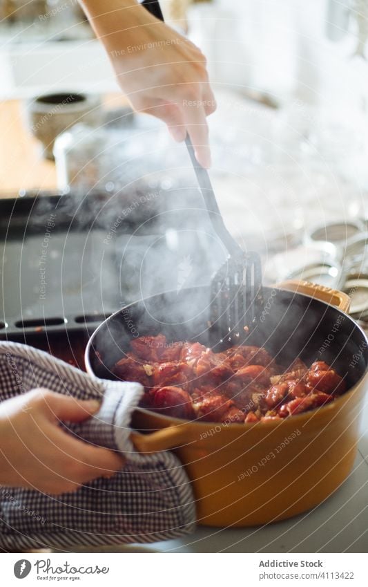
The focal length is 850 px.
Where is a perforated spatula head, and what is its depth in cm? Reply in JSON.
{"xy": [237, 297], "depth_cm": 79.2}
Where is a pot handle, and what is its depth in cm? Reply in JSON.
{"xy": [318, 292], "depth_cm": 81.6}
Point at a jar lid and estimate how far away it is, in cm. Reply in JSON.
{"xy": [336, 231], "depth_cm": 104.7}
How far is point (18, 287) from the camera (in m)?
0.92
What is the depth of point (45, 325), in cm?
82.0
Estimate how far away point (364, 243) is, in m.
0.97
